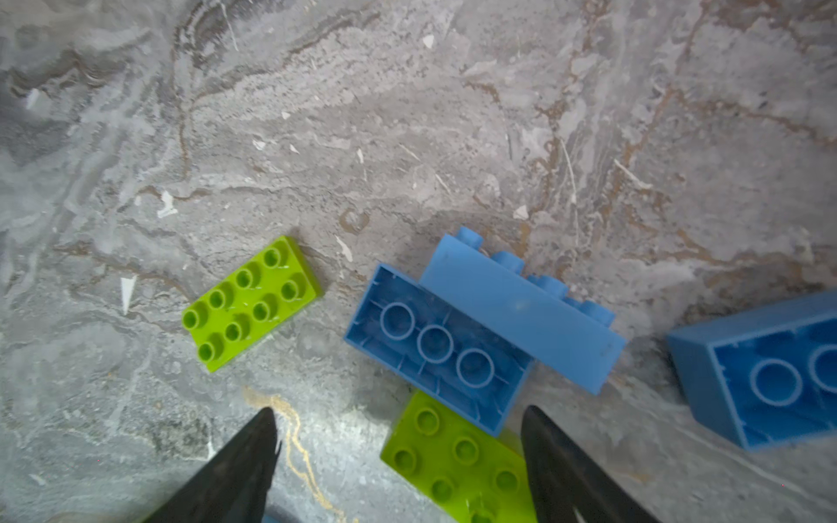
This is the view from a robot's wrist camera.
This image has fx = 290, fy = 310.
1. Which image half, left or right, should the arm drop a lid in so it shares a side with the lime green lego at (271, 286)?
left
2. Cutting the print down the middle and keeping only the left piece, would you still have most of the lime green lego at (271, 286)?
yes
